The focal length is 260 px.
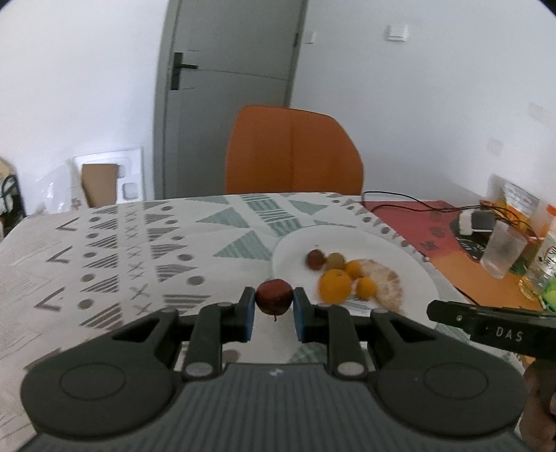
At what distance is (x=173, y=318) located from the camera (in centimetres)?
8.9

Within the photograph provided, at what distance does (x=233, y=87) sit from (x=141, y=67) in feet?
1.956

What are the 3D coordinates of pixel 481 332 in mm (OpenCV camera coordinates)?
(129, 62, 114)

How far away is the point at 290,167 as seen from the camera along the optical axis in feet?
2.620

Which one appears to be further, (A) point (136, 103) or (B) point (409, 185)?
(A) point (136, 103)

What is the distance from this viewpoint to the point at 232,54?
4.286 ft

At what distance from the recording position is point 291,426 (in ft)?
0.134

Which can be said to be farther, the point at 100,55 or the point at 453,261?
the point at 100,55

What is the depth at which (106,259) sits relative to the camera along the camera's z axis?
0.276 metres

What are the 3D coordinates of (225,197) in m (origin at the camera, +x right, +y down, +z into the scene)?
(-0.095, -0.065, 0.477)

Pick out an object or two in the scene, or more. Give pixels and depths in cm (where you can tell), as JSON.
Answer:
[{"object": "white plate", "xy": [410, 264], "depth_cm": 31.8}, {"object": "glass", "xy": [502, 249]}, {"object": "brown fruit", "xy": [335, 260], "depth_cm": 31.6}, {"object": "small dark red apple", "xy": [274, 296], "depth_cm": 13.5}, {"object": "charger", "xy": [476, 221], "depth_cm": 51.4}, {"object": "red fruit", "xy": [315, 259], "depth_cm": 32.1}]

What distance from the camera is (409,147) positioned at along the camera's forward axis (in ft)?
2.979

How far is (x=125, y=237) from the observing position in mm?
323

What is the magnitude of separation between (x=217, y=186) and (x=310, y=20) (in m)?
1.342

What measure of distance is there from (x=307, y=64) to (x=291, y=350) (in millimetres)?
1686

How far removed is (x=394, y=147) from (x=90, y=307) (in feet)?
3.687

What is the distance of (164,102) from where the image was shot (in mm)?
1294

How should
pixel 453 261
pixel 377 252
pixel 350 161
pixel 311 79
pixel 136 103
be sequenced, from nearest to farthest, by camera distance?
1. pixel 377 252
2. pixel 453 261
3. pixel 350 161
4. pixel 136 103
5. pixel 311 79
